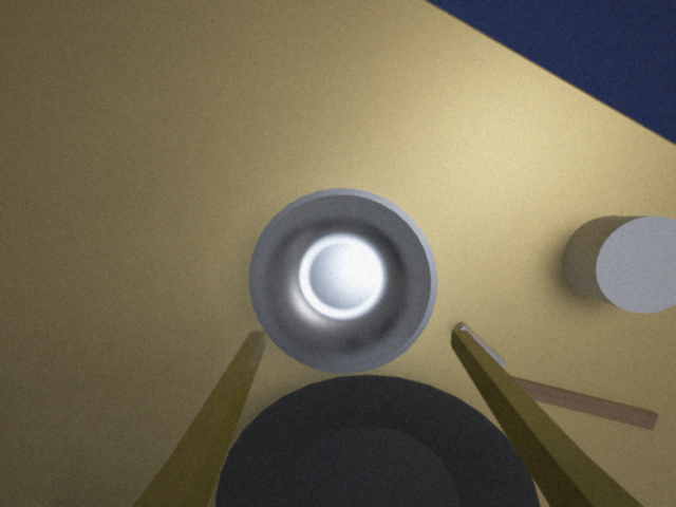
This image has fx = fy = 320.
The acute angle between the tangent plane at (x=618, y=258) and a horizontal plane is 0 degrees.
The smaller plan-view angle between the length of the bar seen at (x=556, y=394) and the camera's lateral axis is 13 degrees.
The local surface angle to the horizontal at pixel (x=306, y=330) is 45 degrees.
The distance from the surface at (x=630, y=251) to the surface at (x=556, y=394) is 8.5cm.
